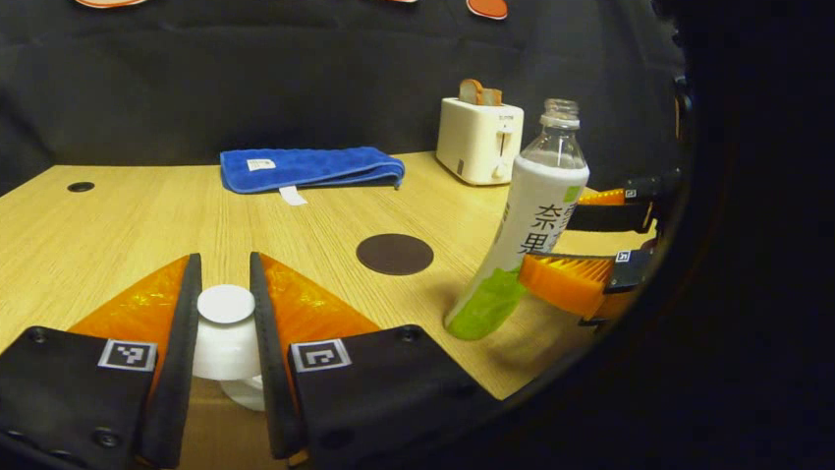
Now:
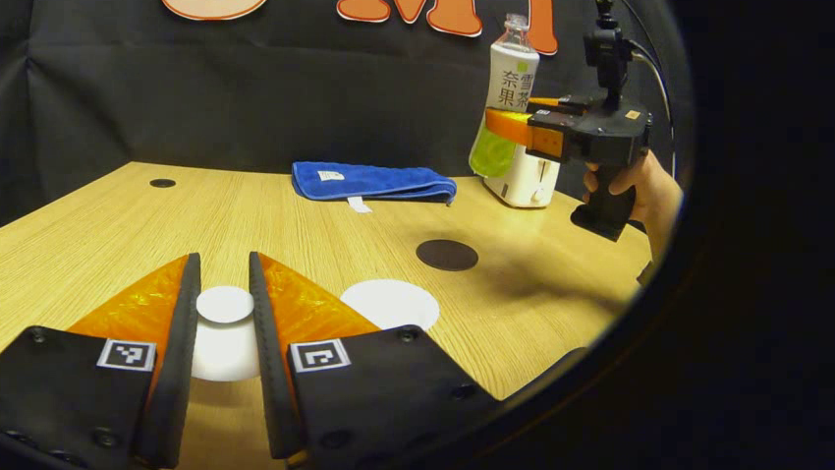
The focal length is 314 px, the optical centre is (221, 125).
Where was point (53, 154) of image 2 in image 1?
out of view
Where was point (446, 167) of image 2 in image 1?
[392, 144]
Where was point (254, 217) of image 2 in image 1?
[172, 219]
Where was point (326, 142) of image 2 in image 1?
[254, 127]
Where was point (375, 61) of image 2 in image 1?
[299, 35]
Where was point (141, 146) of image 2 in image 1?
[62, 148]
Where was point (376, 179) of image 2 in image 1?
[312, 164]
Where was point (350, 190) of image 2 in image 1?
[282, 179]
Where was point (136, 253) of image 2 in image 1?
[36, 269]
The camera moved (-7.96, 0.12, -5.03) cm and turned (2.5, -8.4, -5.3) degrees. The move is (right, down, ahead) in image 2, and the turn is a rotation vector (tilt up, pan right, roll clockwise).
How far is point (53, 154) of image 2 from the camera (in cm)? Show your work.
Same point in image 1: out of view, so can't triangulate
Depth: about 68.4 cm
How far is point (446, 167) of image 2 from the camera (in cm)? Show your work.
Same point in image 1: (392, 144)
Lens distortion: too large to triangulate
Depth: about 63.2 cm
